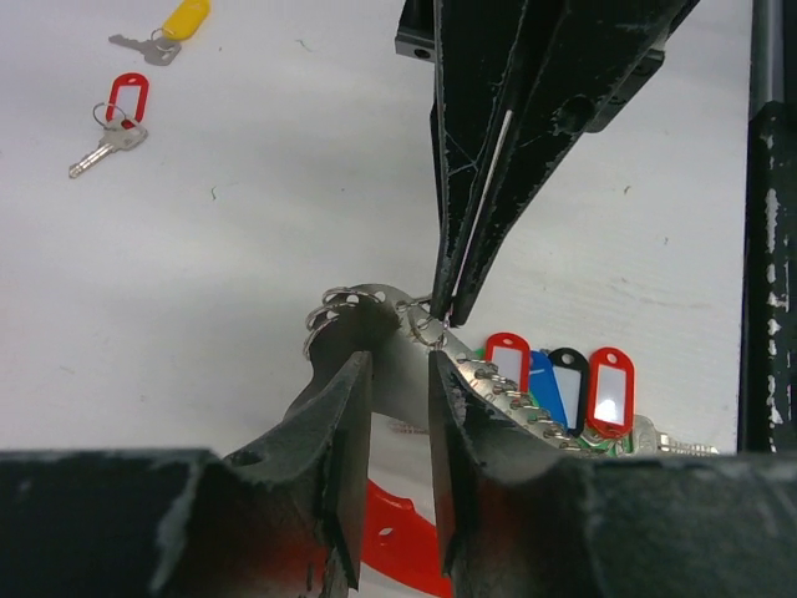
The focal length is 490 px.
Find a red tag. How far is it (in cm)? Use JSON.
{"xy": [131, 86], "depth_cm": 32.2}
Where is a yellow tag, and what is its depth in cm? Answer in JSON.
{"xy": [181, 25], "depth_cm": 34.4}
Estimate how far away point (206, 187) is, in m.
0.289
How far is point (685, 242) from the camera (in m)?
0.279
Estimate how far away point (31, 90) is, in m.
0.320
